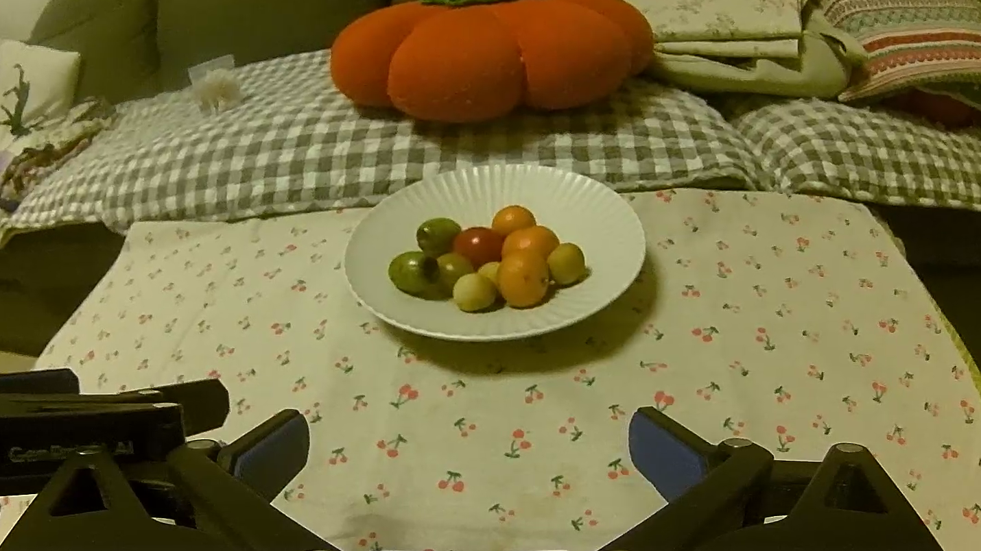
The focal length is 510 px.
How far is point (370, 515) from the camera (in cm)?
24.2
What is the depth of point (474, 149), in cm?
47.0
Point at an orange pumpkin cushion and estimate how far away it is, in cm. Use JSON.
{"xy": [455, 56], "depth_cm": 42.1}
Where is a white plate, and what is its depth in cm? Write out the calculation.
Position in the image: (585, 214)
Opposite edges: (346, 273), (643, 233)
Size in pixels = √((643 - 346)² + (273 - 233)²) = 300 px
Physical size ≈ 20.8 cm
Depth = focal length × physical size / size in pixels = 510 × 20.8 / 300 = 35.4 cm
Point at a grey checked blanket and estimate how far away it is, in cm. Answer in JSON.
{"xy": [296, 146], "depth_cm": 49.5}
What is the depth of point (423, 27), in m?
0.45
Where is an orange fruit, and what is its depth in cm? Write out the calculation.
Position in the image: (524, 273)
Opposite edges: (523, 251), (523, 307)
Size in pixels = 307 - 251 = 56 px
Physical size ≈ 3.5 cm
Depth = focal length × physical size / size in pixels = 510 × 3.5 / 56 = 31.9 cm
